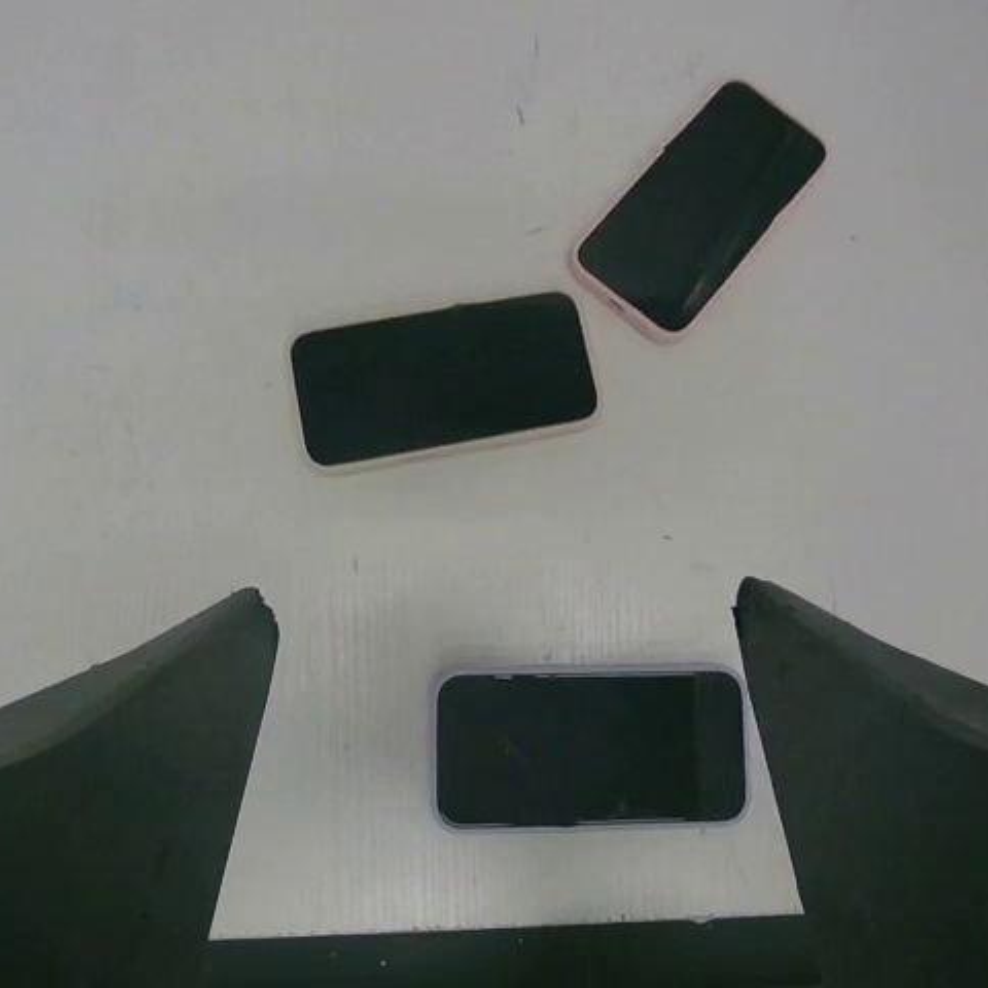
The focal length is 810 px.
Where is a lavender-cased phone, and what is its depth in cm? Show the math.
Location: (591, 748)
Edge pixels: (436, 751), (745, 745)
Apparent size = sqrt((745 - 436)**2 + (751 - 745)**2) = 309 px
Real size ~ 14.7 cm
Distance = focal length * real size / apparent size = 810 * 14.7 / 309 = 38.5 cm
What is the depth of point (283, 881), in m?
0.36
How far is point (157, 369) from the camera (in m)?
0.39
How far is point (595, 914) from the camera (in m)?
0.38
